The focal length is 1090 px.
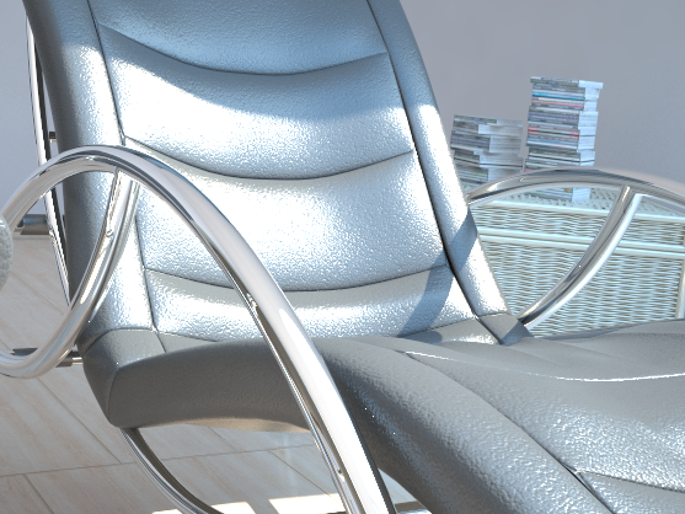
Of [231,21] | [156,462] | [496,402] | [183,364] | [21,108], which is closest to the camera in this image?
[496,402]

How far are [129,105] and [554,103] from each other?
1387 millimetres

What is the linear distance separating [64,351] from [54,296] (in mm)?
2044

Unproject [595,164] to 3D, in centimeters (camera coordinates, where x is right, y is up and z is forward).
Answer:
(82, 30, 361)

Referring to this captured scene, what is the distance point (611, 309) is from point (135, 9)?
4.61 feet

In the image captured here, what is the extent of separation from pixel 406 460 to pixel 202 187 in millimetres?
866

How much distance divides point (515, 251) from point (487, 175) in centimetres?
33

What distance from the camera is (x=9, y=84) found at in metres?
4.06

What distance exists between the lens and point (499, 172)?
283 cm

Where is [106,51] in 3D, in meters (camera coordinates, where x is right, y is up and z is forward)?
(-0.35, 0.30, 1.58)

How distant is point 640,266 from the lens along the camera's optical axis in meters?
2.56

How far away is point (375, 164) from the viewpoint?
1.78 meters

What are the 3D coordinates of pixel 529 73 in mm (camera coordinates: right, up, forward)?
(656, 648, 3860)

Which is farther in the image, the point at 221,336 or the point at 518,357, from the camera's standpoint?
the point at 221,336

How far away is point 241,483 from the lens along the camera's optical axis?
2037mm

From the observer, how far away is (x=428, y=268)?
1724 mm

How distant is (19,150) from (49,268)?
26.0 inches

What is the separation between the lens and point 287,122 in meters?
1.74

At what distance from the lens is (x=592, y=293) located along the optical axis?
8.43 feet

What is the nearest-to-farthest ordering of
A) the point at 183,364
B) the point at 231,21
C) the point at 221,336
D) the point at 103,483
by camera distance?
1. the point at 183,364
2. the point at 221,336
3. the point at 231,21
4. the point at 103,483

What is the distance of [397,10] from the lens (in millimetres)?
1956

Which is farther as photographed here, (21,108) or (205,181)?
(21,108)

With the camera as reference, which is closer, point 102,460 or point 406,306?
point 406,306
